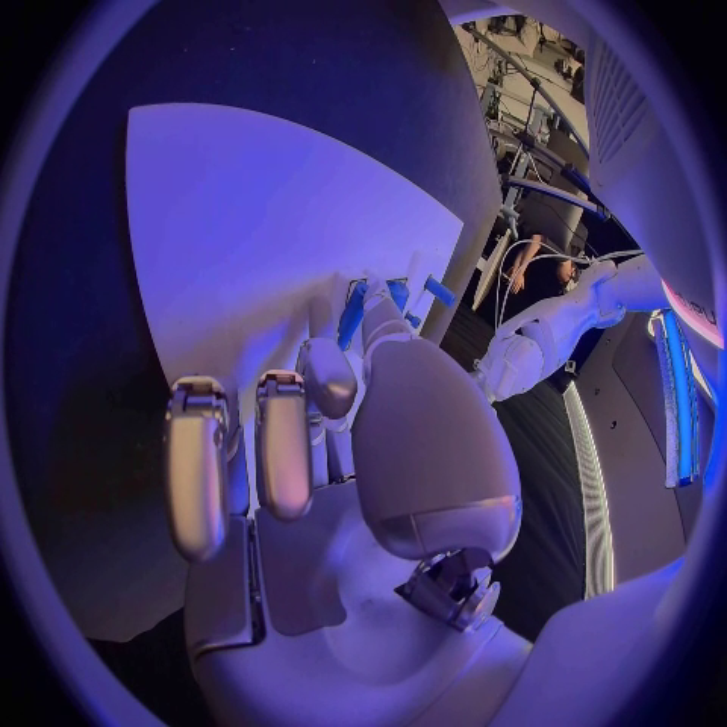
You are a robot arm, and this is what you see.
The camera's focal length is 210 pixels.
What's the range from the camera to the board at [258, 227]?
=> 3.2 inches
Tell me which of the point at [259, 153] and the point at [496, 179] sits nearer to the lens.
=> the point at [259, 153]
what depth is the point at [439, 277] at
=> 12.3 inches
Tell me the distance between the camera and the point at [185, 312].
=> 2.8 inches
